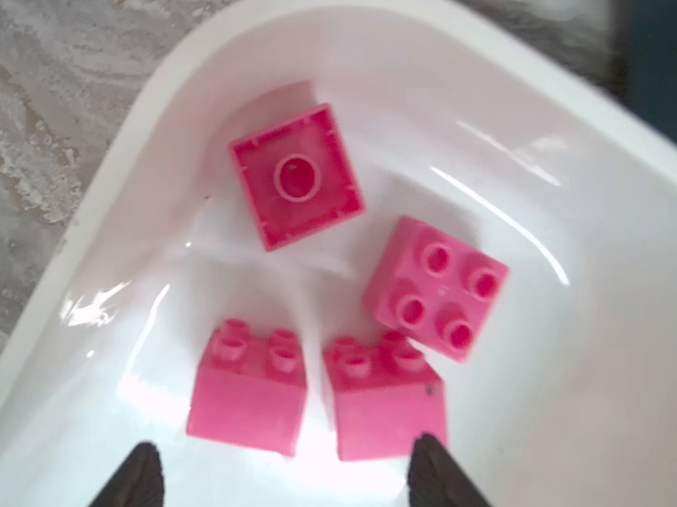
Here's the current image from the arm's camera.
Q1. in the image, relative to the white tub @ 640,396, is the pink brick @ 436,283 left or right?
A1. left

Q2. For reaching the pink brick @ 436,283, does the white tub @ 640,396 go up or down in the picture?
A2. up

Q3. Would a 0.03 meters advance of the gripper push its fingertips past the spot where they're even with the pink brick @ 436,283? Answer yes or no.
A3. No

